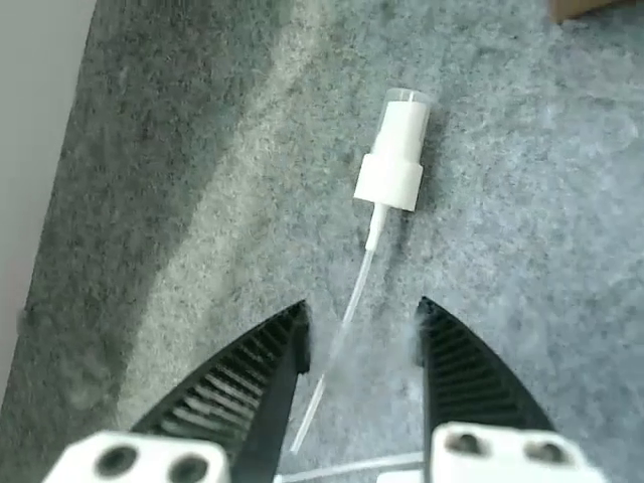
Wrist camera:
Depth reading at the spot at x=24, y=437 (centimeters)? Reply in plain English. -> Its depth is about 31.2cm.
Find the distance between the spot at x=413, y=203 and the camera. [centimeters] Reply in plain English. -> The camera is 16.1cm from the spot at x=413, y=203.
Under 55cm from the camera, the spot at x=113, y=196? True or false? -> true
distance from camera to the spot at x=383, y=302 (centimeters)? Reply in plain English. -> I'd say 18.3cm.
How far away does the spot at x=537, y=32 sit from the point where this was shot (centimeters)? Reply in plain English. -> It's 15.3cm away.
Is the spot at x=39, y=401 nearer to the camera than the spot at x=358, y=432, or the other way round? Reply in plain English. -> The spot at x=358, y=432 is nearer the lens.
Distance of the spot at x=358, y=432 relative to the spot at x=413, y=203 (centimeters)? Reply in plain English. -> I get 9.9cm.
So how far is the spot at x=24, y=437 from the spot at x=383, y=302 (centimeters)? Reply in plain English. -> ~28.5cm
